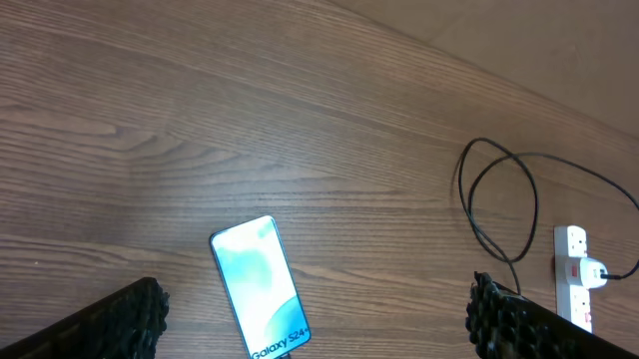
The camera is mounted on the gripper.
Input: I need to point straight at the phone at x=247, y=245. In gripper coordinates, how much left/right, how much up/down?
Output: 8.4 cm to the left, then 15.9 cm down.
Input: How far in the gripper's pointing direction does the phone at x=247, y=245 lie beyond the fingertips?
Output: 22.9 cm.
